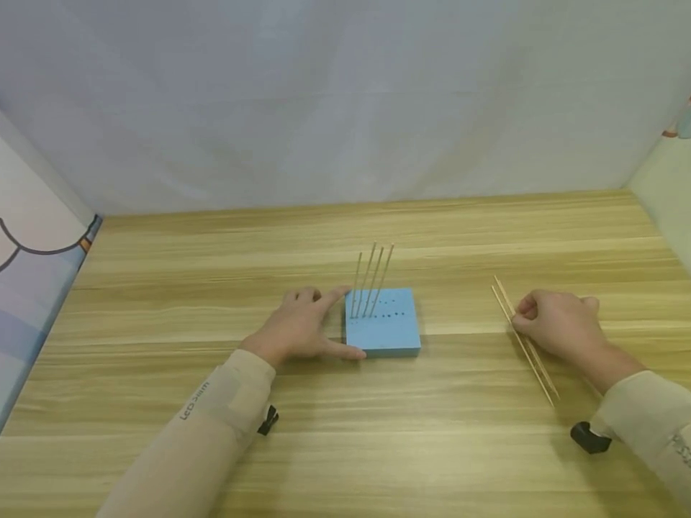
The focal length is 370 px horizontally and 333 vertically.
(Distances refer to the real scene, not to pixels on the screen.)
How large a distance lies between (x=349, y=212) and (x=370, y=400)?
36.7 cm

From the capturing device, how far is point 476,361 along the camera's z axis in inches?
20.38

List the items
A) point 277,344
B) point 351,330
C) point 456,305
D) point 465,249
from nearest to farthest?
point 277,344 < point 351,330 < point 456,305 < point 465,249

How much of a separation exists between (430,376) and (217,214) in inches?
19.38

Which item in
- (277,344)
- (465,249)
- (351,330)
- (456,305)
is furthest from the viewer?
(465,249)

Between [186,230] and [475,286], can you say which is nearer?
[475,286]

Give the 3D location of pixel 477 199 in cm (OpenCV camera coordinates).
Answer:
(23.9, -11.9, 68.0)

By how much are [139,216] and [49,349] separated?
0.302 m

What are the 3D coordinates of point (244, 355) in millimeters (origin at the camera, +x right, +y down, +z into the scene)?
(-111, 118, 397)

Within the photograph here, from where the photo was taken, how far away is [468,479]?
42.9 cm

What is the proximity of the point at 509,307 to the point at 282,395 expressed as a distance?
1.186 ft

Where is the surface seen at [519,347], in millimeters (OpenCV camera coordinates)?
(243, 138, 525)

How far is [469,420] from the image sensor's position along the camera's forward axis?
46.6 cm

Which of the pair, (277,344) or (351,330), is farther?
(351,330)

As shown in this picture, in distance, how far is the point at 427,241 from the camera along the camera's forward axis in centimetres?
63.6

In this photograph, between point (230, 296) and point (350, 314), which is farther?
point (230, 296)

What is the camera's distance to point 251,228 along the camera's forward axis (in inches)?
26.42

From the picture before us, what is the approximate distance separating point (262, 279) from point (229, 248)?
0.093 m

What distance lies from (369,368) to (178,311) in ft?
1.047

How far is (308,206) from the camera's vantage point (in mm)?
702

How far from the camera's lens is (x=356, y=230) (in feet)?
2.173

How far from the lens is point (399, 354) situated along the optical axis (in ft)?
1.633

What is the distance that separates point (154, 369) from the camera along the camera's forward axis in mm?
531
